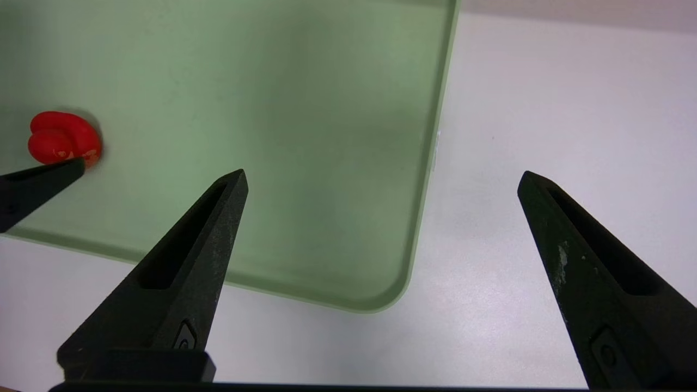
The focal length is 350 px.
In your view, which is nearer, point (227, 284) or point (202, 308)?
point (202, 308)

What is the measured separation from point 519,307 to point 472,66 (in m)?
0.180

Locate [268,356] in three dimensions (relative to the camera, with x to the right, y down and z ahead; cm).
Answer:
(-6.7, 12.8, 28.3)

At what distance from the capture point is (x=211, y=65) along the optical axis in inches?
10.90

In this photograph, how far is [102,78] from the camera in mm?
289

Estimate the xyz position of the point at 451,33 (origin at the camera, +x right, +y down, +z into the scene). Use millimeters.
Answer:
(72, -118, 252)

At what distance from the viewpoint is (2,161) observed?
303 mm

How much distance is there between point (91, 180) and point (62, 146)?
0.044 meters

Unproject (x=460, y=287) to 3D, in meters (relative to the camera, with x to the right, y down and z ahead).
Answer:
(0.081, 0.066, 0.262)

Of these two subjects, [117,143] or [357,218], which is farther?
[117,143]

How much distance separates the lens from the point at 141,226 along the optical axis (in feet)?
0.952

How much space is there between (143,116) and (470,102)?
0.257 metres

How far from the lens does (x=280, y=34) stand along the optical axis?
0.883 ft

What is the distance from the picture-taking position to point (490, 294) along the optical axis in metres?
0.260

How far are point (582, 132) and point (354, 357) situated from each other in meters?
0.236

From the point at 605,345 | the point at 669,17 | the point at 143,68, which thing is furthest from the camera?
the point at 143,68

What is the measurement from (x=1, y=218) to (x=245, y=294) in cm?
15.7

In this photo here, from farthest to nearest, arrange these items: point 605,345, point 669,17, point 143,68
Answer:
1. point 143,68
2. point 669,17
3. point 605,345

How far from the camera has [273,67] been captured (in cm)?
27.1

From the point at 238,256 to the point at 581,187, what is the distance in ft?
0.855

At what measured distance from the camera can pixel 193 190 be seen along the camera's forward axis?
283 mm

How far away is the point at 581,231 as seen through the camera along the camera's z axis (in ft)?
0.286
